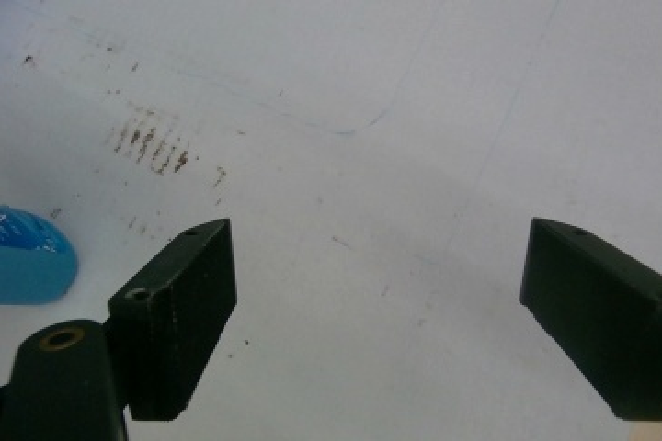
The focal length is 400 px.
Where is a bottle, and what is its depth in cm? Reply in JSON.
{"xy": [2, 258], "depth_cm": 22.3}
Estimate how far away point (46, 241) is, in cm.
25.7
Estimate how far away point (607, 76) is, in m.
0.247
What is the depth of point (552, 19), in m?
0.262
